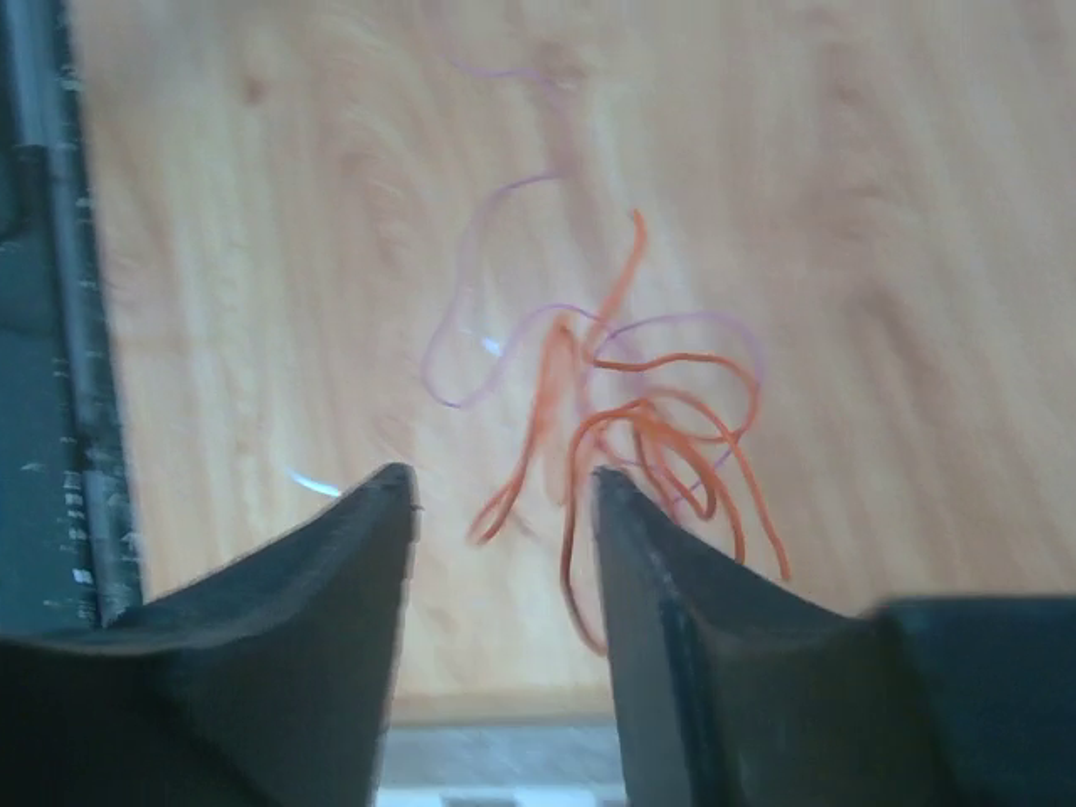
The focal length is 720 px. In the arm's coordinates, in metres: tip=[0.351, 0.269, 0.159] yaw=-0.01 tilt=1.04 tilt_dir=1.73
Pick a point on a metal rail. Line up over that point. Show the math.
Metal rail: pixel (68, 253)
Going straight down, the gripper lands at: (626, 493)
Gap right in the image ≈ -0.328 m
Gap up in the image ≈ 0.143 m
Image right, in the arm's axes = (cos(yaw), sin(yaw)) = (cos(-0.01), sin(-0.01)) = (1.000, -0.010)
Image up, in the arm's axes = (-sin(yaw), cos(yaw)) = (0.010, 1.000)
Move = gap right × image right + gap up × image up = -0.328 × (1.000, -0.010) + 0.143 × (0.010, 1.000) = (-0.327, 0.146) m
Goal = tip + move = (0.351, 0.269) + (-0.327, 0.146) = (0.024, 0.415) m
Distance to move = √((-0.327)² + 0.146²) = 0.358 m
Lined up before moving (within 0.02 m)? 0.358 ≥ 0.02, so no
